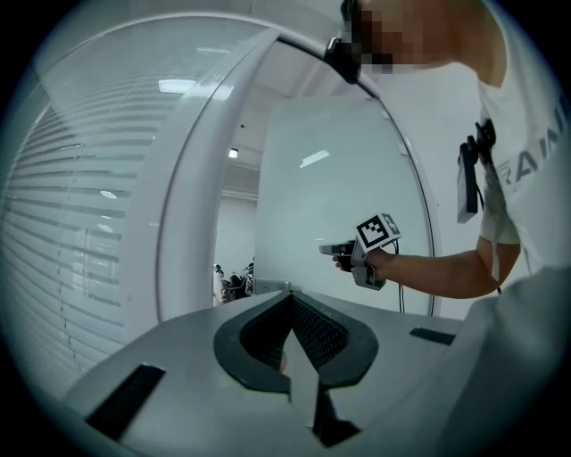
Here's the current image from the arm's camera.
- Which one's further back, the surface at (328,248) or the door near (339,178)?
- The door near (339,178)
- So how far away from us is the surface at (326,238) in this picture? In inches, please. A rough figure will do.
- 24 in
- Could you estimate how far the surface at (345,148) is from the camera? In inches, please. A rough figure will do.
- 28 in
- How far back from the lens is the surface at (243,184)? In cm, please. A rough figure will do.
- 343 cm
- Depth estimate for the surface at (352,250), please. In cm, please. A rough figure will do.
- 32 cm
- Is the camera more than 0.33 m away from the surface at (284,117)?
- Yes
